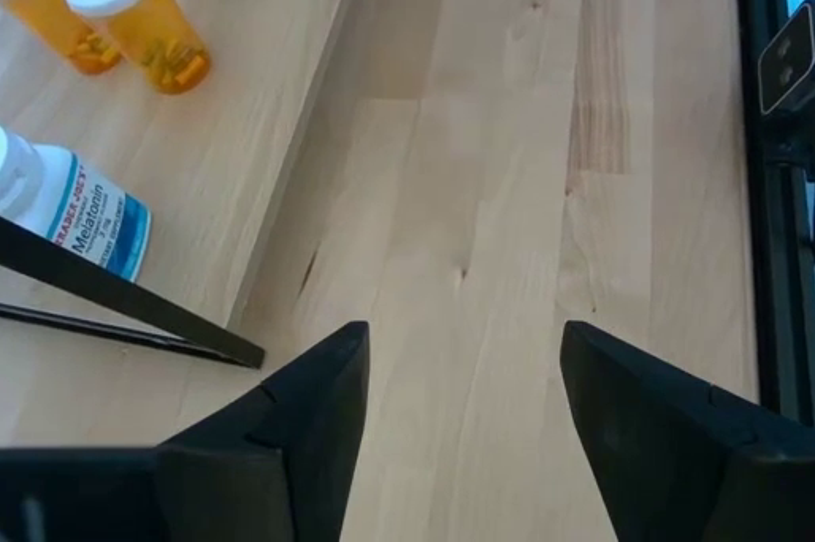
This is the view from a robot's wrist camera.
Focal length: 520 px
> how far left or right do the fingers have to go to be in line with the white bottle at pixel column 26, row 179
16.0 cm left
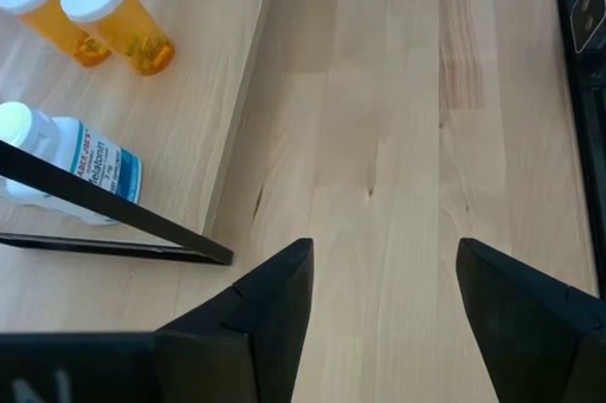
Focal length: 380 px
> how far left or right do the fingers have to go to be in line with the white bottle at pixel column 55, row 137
17.1 cm left
